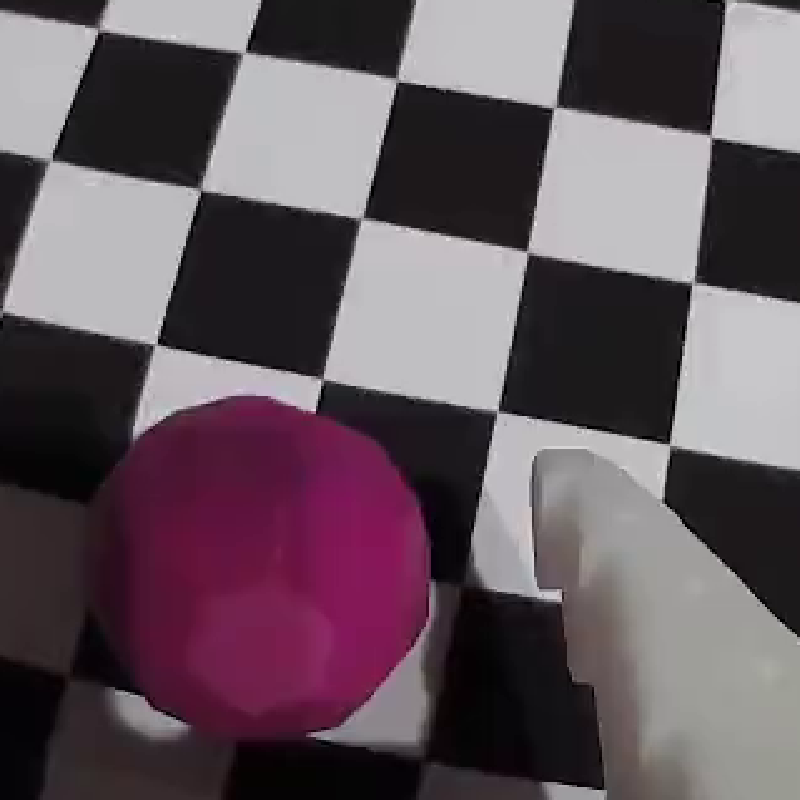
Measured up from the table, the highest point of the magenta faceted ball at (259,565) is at 3.2cm.
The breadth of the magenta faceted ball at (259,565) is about 3.1cm.
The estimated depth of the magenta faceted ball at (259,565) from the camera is 11.6cm.
